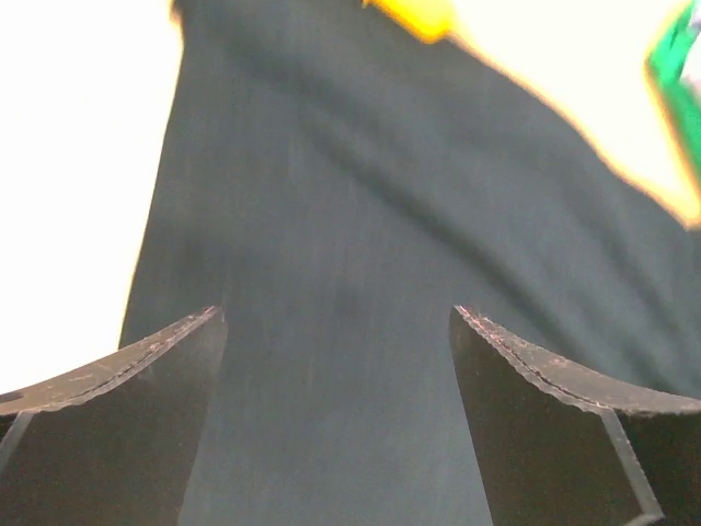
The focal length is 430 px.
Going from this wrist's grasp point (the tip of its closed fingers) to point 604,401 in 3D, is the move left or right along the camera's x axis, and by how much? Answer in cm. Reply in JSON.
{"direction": "right", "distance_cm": 4.6}

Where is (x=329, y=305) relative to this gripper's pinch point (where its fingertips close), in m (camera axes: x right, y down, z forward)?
(-0.008, 0.004, 0.097)

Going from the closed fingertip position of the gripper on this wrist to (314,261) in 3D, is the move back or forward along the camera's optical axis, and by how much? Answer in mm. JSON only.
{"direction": "forward", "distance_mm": 91}

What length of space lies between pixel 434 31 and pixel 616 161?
0.572ft

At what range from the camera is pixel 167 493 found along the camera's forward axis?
0.348 feet

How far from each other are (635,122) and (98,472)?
0.387 metres

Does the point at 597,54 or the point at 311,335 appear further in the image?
the point at 597,54

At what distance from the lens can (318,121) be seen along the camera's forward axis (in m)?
0.232

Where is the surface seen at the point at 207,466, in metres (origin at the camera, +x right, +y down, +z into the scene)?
(-0.079, 0.107, 0.231)

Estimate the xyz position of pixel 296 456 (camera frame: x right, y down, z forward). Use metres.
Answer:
(-0.034, 0.110, 0.250)

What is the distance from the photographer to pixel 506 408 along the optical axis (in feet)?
0.326

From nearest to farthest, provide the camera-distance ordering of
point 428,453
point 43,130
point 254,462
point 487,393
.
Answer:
point 487,393 → point 43,130 → point 254,462 → point 428,453

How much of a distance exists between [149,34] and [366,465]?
26.4 centimetres

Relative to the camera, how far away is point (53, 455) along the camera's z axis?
6.6cm

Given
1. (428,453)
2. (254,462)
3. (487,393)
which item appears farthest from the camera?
(428,453)

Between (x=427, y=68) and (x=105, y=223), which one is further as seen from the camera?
(x=427, y=68)

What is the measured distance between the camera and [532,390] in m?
0.084

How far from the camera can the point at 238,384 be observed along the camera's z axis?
232 mm

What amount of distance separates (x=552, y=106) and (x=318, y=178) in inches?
6.91

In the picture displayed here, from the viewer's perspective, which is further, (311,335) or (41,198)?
(311,335)

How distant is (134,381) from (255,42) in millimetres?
187

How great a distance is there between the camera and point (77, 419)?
72mm

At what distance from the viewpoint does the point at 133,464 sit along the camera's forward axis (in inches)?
3.55

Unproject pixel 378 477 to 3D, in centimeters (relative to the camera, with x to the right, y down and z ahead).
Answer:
(1.6, 13.3, 27.3)

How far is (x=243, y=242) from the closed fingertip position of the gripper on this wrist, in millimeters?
96

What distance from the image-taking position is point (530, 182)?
29.1 centimetres

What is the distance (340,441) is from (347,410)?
0.020m
